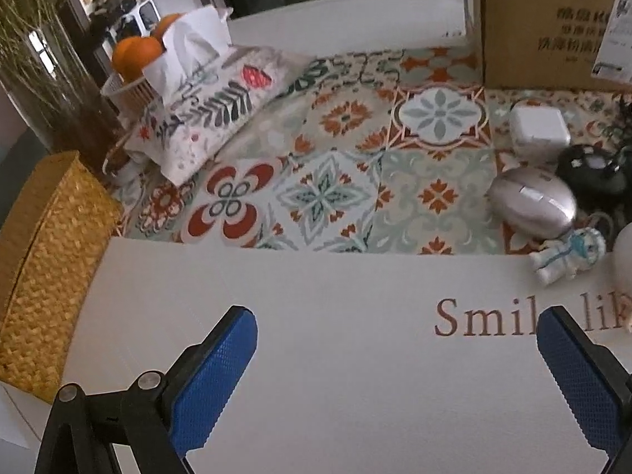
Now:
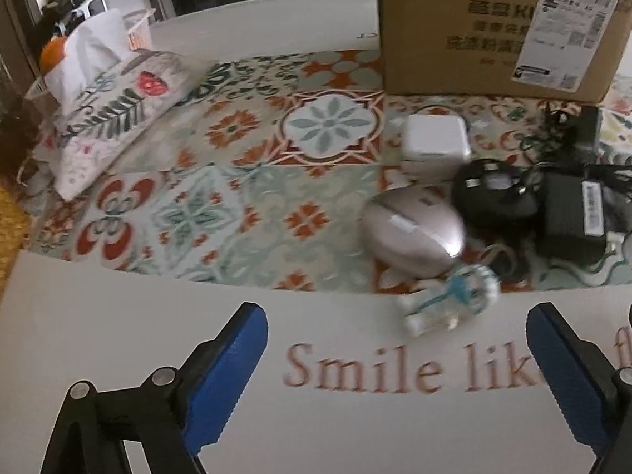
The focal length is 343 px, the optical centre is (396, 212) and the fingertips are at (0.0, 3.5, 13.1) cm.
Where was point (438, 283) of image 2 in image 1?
[559, 243]
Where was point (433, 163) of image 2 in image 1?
[539, 148]
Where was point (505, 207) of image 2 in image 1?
[603, 183]
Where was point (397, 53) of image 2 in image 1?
[496, 53]
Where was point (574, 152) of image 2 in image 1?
out of view
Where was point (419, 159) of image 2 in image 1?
[530, 143]
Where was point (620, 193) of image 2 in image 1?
out of view
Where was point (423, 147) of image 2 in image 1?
[534, 133]
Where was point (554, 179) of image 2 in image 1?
out of view
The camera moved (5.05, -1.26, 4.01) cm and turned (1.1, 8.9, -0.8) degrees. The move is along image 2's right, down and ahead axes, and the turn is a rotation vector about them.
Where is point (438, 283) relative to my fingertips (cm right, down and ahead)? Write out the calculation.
Same point in image 1: (559, 243)
Lens distortion: too large to triangulate
Depth by eye ≈ 17.6 cm
Right of the camera = (x - centre x) · depth / focal length = (438 - 396) · 17.6 / 343 = 2.2 cm
Down from the camera = (y - centre y) · depth / focal length = (283 - 212) · 17.6 / 343 = 3.6 cm
Offset = (right, down, depth) - fingertips = (2.2, 3.6, 17.6) - (0.0, 3.5, 13.1) = (2.2, 0.1, 4.5) cm
Would the fingertips close on that exact spot? no
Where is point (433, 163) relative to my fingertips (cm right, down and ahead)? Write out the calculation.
Same point in image 1: (539, 148)
Lens distortion: too large to triangulate
Depth by eye ≈ 22.6 cm
Right of the camera = (x - centre x) · depth / focal length = (433 - 396) · 22.6 / 343 = 2.4 cm
Down from the camera = (y - centre y) · depth / focal length = (163 - 212) · 22.6 / 343 = -3.2 cm
Offset = (right, down, depth) - fingertips = (2.4, -3.2, 22.6) - (0.0, 3.5, 13.1) = (2.4, -6.7, 9.5) cm
Would the fingertips close on that exact spot? no
